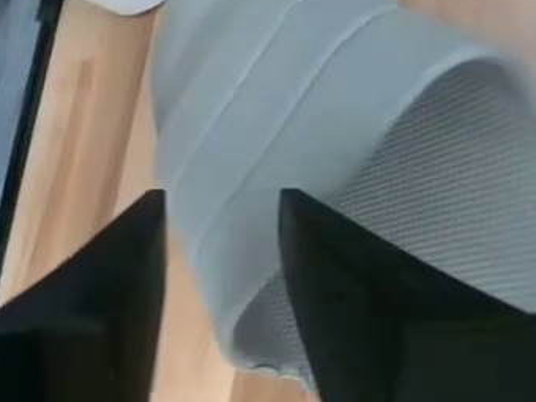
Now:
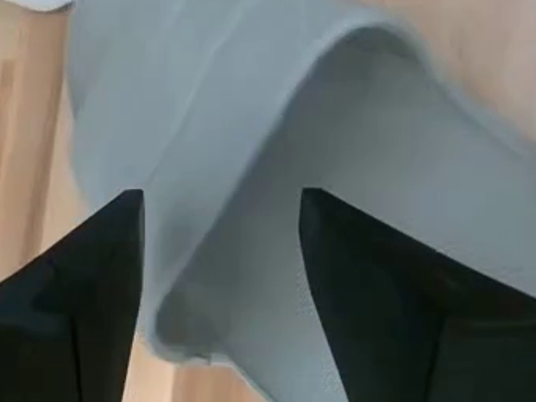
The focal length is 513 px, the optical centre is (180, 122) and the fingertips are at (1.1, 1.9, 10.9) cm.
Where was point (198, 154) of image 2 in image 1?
[291, 172]
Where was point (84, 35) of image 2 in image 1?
[174, 44]
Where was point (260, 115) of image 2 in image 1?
[359, 142]
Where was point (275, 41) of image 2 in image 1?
[379, 67]
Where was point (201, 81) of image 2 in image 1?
[297, 100]
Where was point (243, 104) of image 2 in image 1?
[340, 130]
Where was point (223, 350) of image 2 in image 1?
[293, 363]
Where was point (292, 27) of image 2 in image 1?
[399, 56]
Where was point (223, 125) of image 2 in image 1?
[319, 145]
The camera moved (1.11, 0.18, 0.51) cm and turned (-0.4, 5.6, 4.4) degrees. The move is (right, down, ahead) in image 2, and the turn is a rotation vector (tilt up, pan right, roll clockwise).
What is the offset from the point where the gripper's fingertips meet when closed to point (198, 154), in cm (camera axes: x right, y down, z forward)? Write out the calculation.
In image 1: (291, 172)
Lens distortion: small
Without the rotation = (291, 172) rotated by (0.4, -5.6, -4.4) degrees = (243, 161)
Parallax in x = 243 − 198 = 45 px
Pixels from centre = 243 − 180 = 63 px
Depth = (focal length × move right − pixels from centre × move ahead) ÷ parallax = (513 × 1.11 − 63 × 0.51) ÷ 45 = (569.43 − 32.13) ÷ 45 = 537.3 ÷ 45 = 11.9 cm
Right of the camera = (x − centre x) × depth ÷ focal length = (198 − 180) × 11.9 ÷ 513 = 0.4 cm
Down from the camera = (y − centre y) × depth ÷ focal length = (154 − 122) × 11.9 ÷ 513 = 0.7 cm
Offset = (right, down, depth) − fingertips = (0.4, 0.7, 11.9) − (1.1, 1.9, 10.9) = (-0.7, -1.2, 1.0) cm
If I closed now, would that point be between the fingertips? maybe
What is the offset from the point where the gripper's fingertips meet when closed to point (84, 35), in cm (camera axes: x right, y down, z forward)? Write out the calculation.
In image 1: (174, 44)
Lens distortion: small
Without the rotation = (174, 44) rotated by (0.4, -5.6, -4.4) degrees = (117, 42)
Parallax in x = 117 − 84 = 33 px
Pixels from centre = 117 − 180 = -63 px
Depth = (focal length × move right − pixels from centre × move ahead) ÷ parallax = (513 × 1.11 − (-63) × 0.51) ÷ 33 = (569.43 − (-32.13)) ÷ 33 = 601.56 ÷ 33 = 18.2 cm
Right of the camera = (x − centre x) × depth ÷ focal length = (84 − 180) × 18.2 ÷ 513 = -3.4 cm
Down from the camera = (y − centre y) × depth ÷ focal length = (35 − 122) × 18.2 ÷ 513 = -3.1 cm
Offset = (right, down, depth) − fingertips = (-3.4, -3.1, 18.2) − (1.1, 1.9, 10.9) = (-4.5, -5.0, 7.3) cm
If I closed now, would that point be between the fingertips? no
